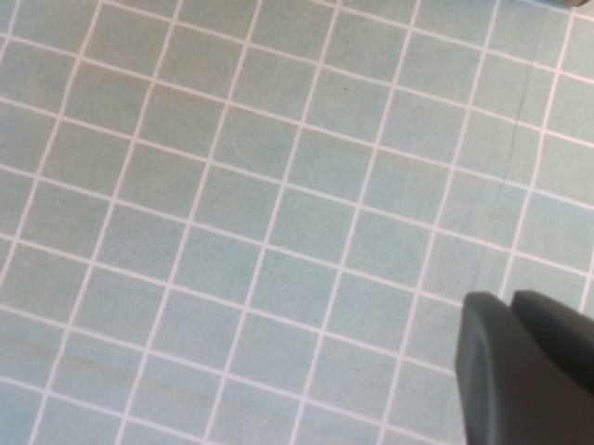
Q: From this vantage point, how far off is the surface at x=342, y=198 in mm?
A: roughly 351 millimetres
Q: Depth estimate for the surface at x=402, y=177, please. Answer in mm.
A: roughly 352 millimetres
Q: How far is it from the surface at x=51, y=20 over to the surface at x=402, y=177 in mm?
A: roughly 245 millimetres
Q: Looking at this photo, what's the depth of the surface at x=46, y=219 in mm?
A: roughly 348 millimetres
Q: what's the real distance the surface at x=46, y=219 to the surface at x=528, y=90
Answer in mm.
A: roughly 312 millimetres
